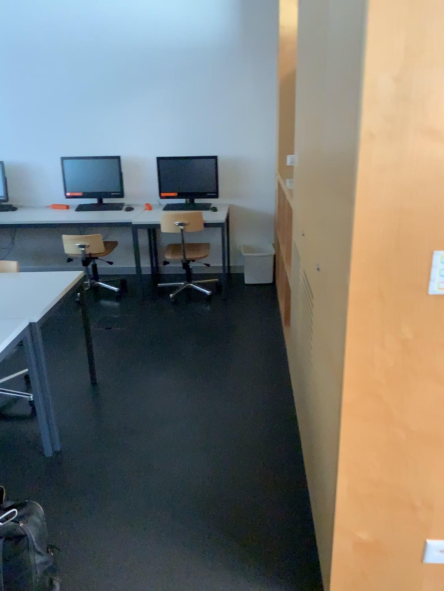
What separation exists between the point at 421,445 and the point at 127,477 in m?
1.38

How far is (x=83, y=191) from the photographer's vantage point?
4.69 meters

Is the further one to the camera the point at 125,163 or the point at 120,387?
the point at 125,163

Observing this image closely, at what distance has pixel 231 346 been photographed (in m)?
3.49

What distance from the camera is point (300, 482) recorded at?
7.09ft

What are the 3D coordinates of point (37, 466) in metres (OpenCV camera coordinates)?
(-0.87, 0.84, 2.32)

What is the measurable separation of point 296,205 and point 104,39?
3.27 m

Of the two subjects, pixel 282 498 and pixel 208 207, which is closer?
pixel 282 498

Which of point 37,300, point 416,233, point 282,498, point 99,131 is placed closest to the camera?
point 416,233

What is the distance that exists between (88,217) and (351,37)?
357cm

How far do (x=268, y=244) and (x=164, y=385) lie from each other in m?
2.28

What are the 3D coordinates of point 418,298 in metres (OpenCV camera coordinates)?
(0.49, 0.02, 1.22)

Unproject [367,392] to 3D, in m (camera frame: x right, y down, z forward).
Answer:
(0.40, 0.28, 1.32)

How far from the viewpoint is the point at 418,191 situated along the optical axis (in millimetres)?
1133

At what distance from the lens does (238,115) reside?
4641 mm

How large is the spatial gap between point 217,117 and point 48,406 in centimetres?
322

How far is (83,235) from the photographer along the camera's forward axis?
15.1 feet

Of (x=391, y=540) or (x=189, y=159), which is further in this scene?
(x=189, y=159)

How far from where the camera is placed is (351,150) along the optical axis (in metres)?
1.16

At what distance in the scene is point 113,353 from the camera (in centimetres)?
344

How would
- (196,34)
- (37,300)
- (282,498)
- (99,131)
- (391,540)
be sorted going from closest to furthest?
1. (391,540)
2. (282,498)
3. (37,300)
4. (196,34)
5. (99,131)

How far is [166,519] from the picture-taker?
1998mm

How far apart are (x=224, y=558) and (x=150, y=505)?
0.41 m
